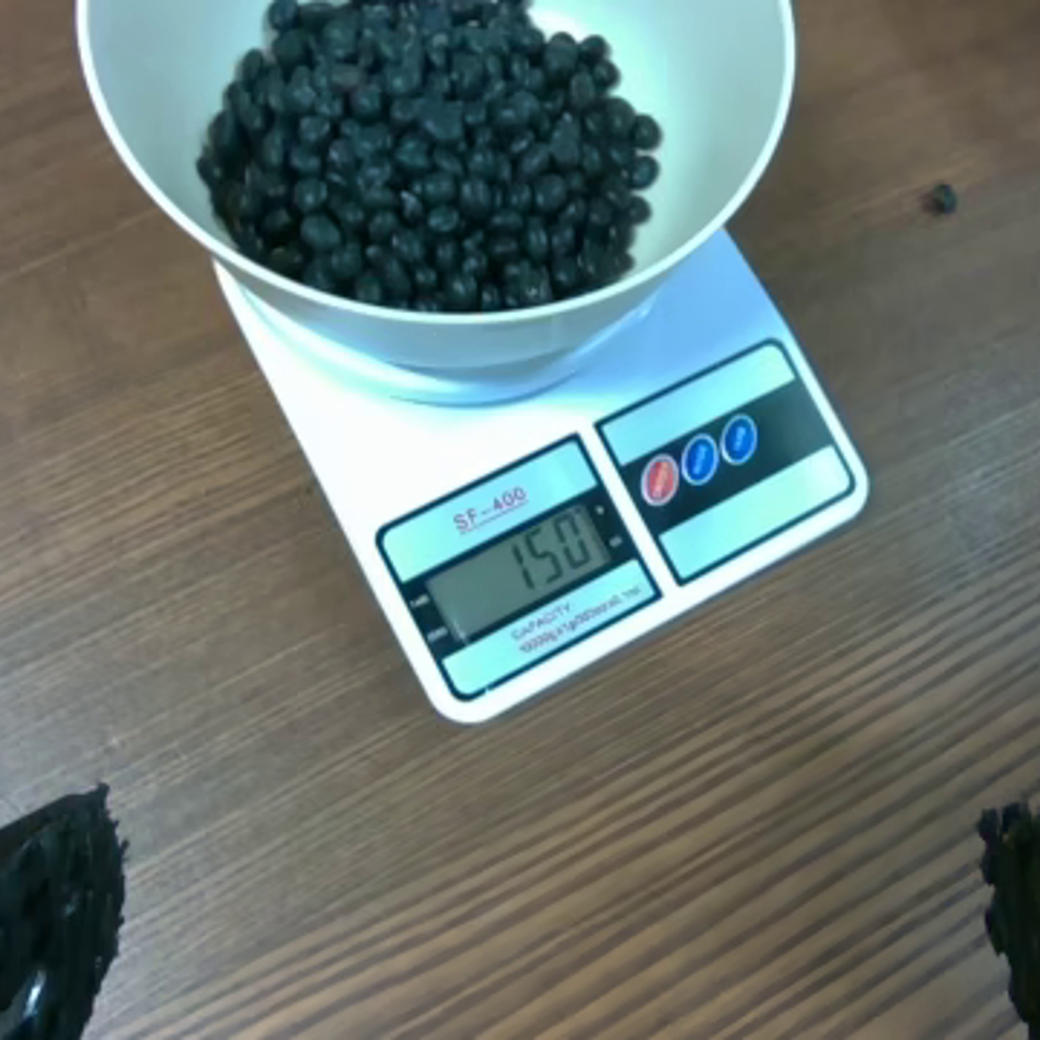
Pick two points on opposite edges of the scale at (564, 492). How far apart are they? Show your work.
Physical size ~ 15.0 cm
Opposite edges: (329, 505), (761, 289)
Size in pixels = sqrt((761 - 329)**2 + (505 - 289)**2) = 483 px
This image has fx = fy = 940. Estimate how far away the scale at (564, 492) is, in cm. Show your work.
Distance = focal length * physical size / size in pixels = 940 * 15.0 / 483 = 29.2 cm
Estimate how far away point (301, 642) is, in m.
0.279
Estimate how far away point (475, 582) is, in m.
0.270
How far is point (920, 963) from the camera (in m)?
0.276
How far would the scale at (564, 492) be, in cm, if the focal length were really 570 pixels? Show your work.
Distance = focal length * physical size / size in pixels = 570 * 15.0 / 483 = 17.7 cm
